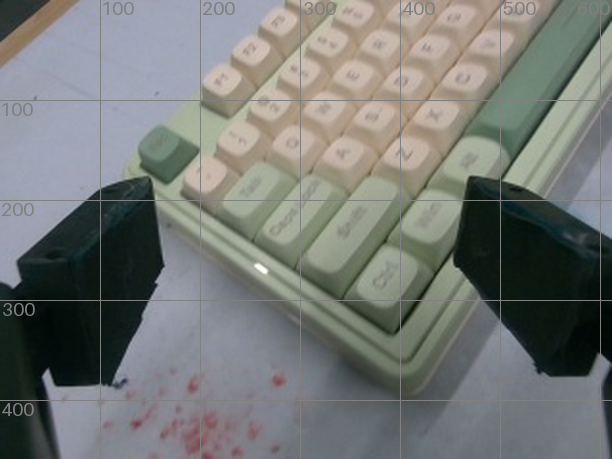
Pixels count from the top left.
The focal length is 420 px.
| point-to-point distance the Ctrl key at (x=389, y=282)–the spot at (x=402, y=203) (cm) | 2.8 |
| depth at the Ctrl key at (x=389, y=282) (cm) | 12.0 |
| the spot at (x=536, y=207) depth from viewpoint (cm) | 8.6 |
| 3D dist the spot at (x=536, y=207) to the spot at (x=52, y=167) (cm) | 24.7 |
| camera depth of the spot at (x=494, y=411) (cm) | 12.3 |
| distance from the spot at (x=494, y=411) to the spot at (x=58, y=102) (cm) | 29.8 |
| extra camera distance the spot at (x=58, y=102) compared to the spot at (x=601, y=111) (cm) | 10.6 |
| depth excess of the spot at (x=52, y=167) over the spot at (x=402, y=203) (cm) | 10.1 |
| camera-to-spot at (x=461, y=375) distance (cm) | 12.9 |
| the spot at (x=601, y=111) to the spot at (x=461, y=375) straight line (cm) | 11.5 |
